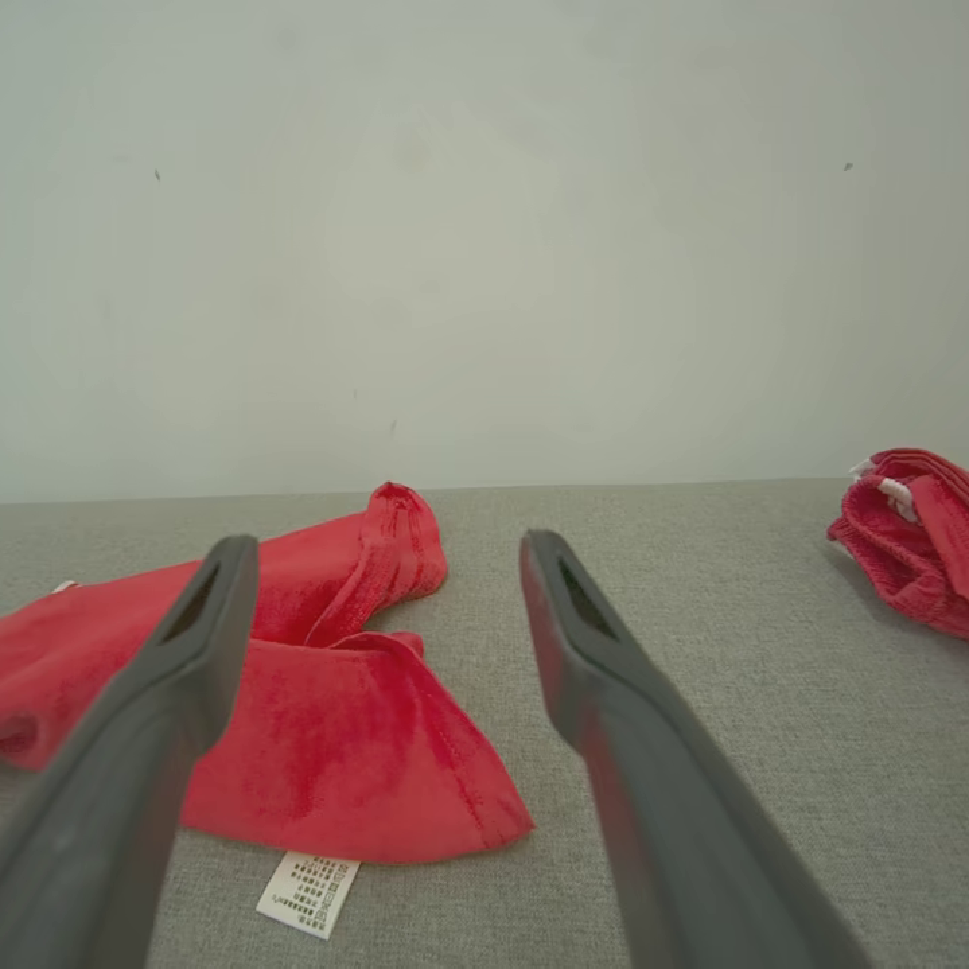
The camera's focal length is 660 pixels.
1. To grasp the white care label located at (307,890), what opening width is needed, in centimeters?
I'd say 2.4cm.
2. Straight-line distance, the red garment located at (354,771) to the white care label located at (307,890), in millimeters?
40mm or so.
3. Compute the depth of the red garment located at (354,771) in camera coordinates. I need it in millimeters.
223mm.
